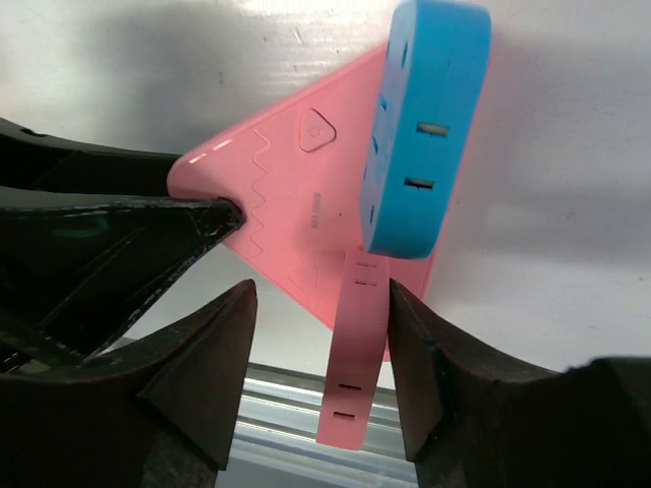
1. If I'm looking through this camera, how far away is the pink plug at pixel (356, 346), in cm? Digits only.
12.5
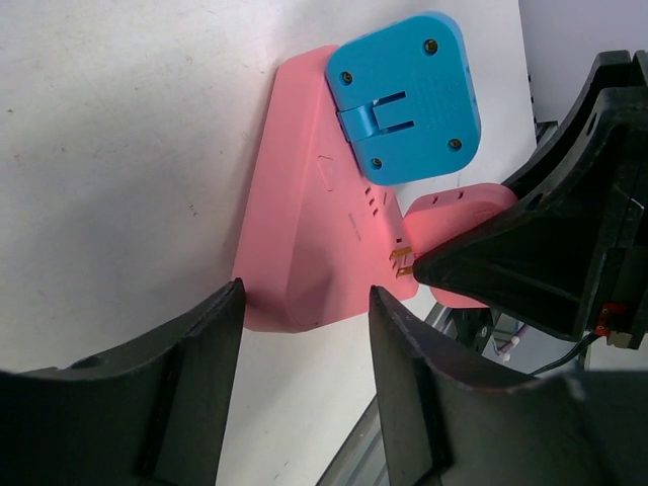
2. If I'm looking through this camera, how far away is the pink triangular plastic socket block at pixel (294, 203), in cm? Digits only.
16.0
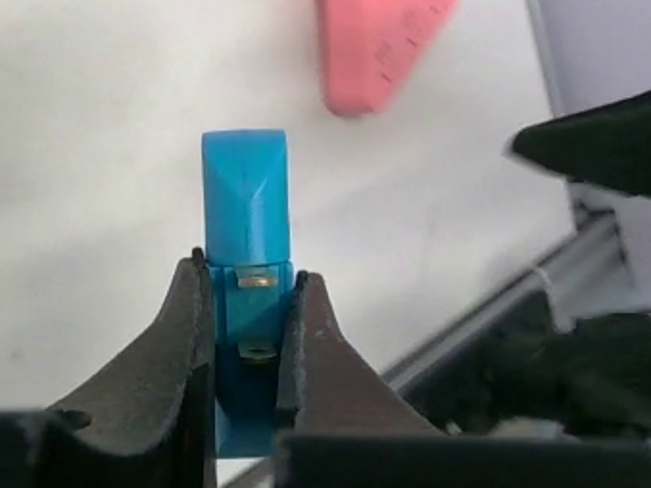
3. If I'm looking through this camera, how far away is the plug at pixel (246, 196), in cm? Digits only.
13.5
